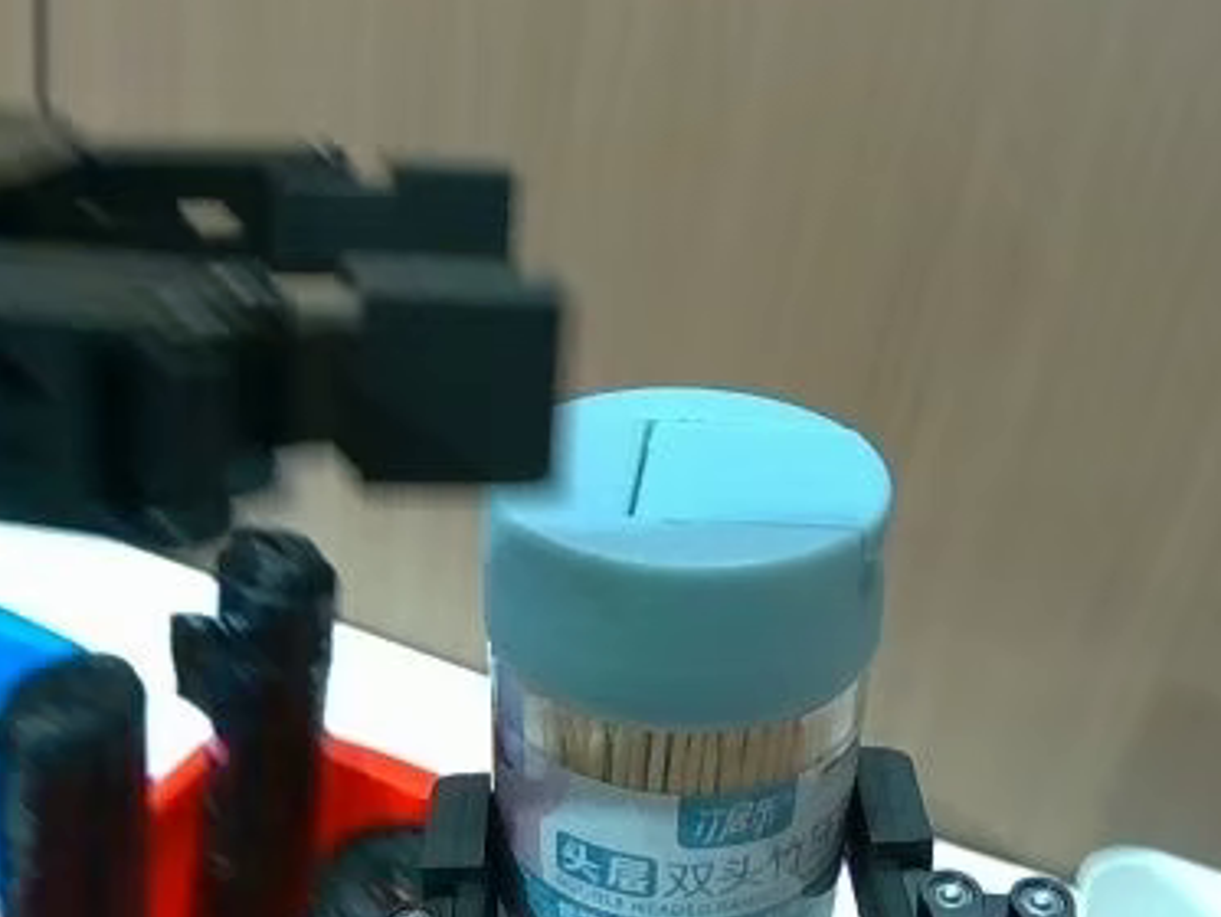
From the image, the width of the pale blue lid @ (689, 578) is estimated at 40 millimeters.
